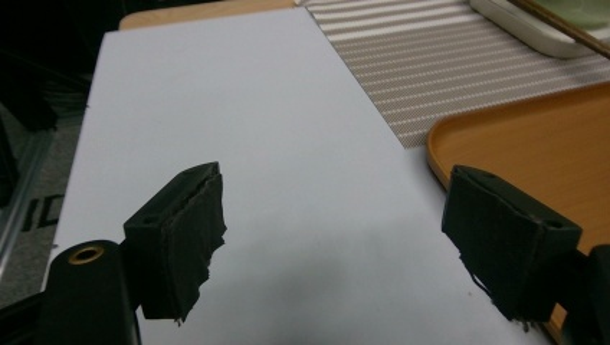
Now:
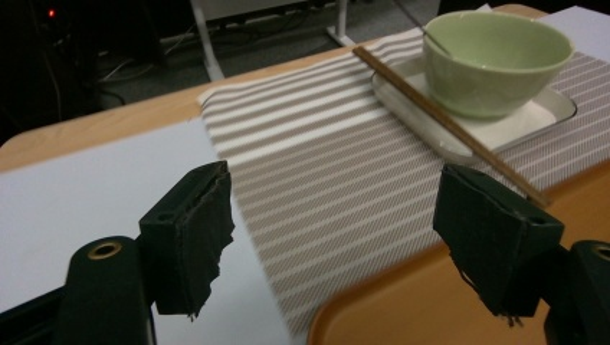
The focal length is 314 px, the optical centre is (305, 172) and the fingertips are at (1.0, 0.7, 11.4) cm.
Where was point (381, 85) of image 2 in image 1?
out of view
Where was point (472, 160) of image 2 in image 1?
[573, 46]
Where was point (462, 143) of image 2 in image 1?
[565, 33]
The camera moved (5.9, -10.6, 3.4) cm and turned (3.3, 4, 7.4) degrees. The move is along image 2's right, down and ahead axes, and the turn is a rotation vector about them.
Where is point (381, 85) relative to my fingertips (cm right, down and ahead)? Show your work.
Same point in image 1: out of view, so can't triangulate
Estimated depth: about 34.0 cm
Right of the camera: about 8.4 cm
Down from the camera: about -9.5 cm
Offset = (right, down, depth) - fingertips = (8.4, -9.5, 34.0) - (1.0, 0.7, 11.4) = (7.4, -10.2, 22.6) cm
Would closing now pinch that exact spot? no
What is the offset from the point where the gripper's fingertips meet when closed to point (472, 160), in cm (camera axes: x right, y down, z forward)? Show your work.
Same point in image 1: (573, 46)
Lens distortion: small
Corrected for the turn = (573, 46) rotated by (-3.3, -4, -7.4) degrees = (516, 43)
Disparity in y = 43 - 160 = -117 px
Pixels from centre = 43 - 172 = -129 px
Depth = (focal length * move down - pixels from centre * move ahead) / disparity = (314 * (-10.6) - (-129) * 3.4) / (-117) = (-3328.4 - (-438.6)) / (-117) = -2889.8 / (-117) = 24.7 cm
Right of the camera: about 13.3 cm
Down from the camera: about -1.0 cm
Offset = (right, down, depth) - fingertips = (13.3, -1.0, 24.7) - (1.0, 0.7, 11.4) = (12.3, -1.7, 13.3) cm
Would closing now pinch that exact spot? no
